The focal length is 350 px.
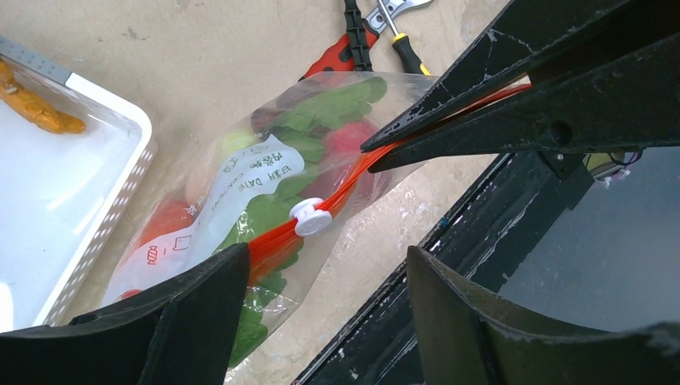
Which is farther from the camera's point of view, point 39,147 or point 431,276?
point 39,147

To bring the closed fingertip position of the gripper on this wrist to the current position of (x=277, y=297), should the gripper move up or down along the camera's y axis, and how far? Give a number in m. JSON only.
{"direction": "down", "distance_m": 0.022}

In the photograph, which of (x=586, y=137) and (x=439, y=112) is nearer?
(x=586, y=137)

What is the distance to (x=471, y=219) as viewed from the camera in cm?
44.5

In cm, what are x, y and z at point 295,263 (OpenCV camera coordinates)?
(-2.2, 3.1, 15.5)

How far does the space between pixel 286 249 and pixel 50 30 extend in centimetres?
34.0

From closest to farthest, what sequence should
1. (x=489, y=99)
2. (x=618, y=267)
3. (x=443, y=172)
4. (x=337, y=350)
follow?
(x=489, y=99)
(x=337, y=350)
(x=443, y=172)
(x=618, y=267)

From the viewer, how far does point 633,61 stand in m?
0.073

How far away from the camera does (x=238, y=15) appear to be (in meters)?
0.362

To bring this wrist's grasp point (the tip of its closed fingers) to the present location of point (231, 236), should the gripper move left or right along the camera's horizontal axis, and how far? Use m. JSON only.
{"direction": "left", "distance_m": 0.042}

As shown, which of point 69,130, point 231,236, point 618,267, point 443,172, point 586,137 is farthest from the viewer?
point 618,267

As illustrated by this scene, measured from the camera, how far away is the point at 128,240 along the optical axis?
0.328 metres

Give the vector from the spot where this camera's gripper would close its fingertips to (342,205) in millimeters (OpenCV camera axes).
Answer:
(6, -19, 0)

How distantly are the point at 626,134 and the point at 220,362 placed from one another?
13.1 cm

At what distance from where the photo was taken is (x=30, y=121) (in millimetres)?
273

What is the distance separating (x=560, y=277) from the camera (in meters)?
0.486

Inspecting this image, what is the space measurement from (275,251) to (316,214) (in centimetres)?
2.5

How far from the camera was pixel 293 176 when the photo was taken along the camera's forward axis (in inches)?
6.45

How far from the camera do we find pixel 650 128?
0.248 feet

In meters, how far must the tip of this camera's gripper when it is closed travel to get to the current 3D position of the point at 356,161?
0.042

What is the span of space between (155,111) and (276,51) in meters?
0.139

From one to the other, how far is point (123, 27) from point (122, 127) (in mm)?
100

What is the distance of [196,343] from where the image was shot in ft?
0.307

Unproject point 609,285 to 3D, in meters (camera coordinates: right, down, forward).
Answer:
(0.401, 0.139, 0.517)

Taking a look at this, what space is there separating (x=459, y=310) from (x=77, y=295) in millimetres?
364

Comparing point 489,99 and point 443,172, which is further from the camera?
point 443,172

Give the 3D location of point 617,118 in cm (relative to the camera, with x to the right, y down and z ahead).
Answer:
(6.4, -1.8, 8.0)
